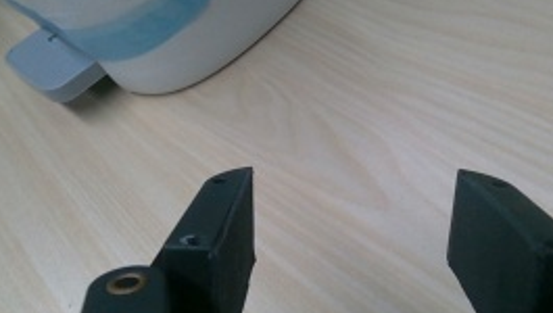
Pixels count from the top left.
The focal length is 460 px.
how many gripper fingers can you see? Two gripper fingers are visible.
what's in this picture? A dark two-fingered gripper over a light wood-grain surface, with part of a rounded whitish object with a blue band and a grey tab at the top left.
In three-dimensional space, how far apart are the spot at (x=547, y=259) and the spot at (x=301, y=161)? 16.1 cm
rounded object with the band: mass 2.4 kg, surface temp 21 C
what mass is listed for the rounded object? Its listed mass is 2.4 kg.
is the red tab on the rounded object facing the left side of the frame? The tab is on the left, but it's grey, not red.
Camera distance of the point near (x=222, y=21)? 25.2 cm
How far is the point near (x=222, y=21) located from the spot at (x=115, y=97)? 8.7 cm
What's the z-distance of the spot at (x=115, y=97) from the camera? 28.9 cm
